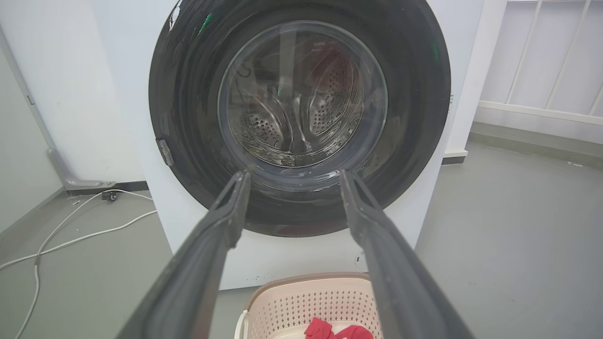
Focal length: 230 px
> Camera distance of the surface at [55, 288]?
[A] 25in
[B] 48in
[C] 91in
[D] 13in
[A]
> More than 100in between the camera and the surface at [493, 116]?
[A] Yes
[B] No
[B]
> How far are the surface at [55, 288] and the surface at [271, 136] from each other?
[A] 32in
[B] 55in
[A]
> Camera distance of the surface at [525, 221]?
[A] 33in
[B] 19in
[A]
